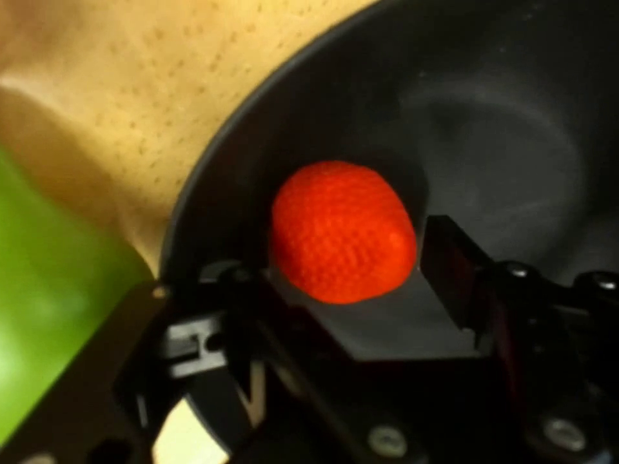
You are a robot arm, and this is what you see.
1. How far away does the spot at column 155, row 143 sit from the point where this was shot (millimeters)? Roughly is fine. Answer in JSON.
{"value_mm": 150}
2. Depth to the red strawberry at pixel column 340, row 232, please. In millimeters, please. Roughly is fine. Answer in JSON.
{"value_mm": 136}
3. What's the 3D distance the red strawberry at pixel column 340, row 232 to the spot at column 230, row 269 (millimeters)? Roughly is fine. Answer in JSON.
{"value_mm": 33}
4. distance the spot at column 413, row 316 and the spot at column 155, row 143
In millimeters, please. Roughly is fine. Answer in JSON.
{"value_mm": 119}
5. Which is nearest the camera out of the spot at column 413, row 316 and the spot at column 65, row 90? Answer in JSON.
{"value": "spot at column 65, row 90"}
